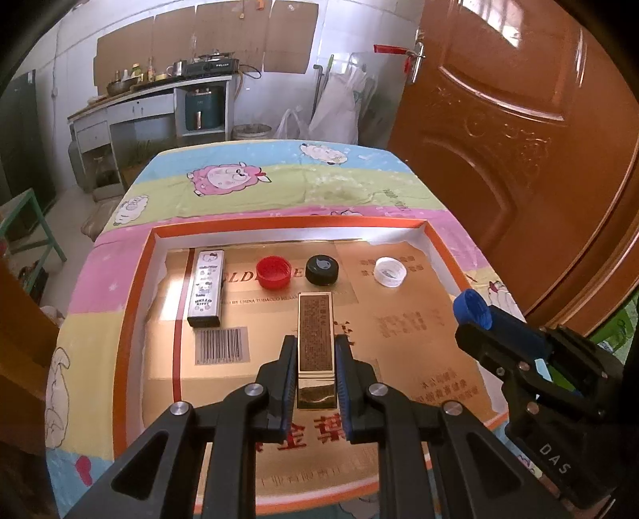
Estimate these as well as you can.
The camera sees the red cap at x=274, y=272 at a depth of 21 centimeters.
Between the tray at x=132, y=304 and the point at x=156, y=199, the one that lies farther from the camera is the point at x=156, y=199.
The Euclidean distance from the red cap at x=274, y=272 to the tray at x=132, y=304 measures 12 centimeters.
Measured from the camera, the gold box at x=314, y=337 is 12 centimeters away.
The estimated distance from the point at x=235, y=166 to the gold box at x=314, y=337 is 35 centimeters.
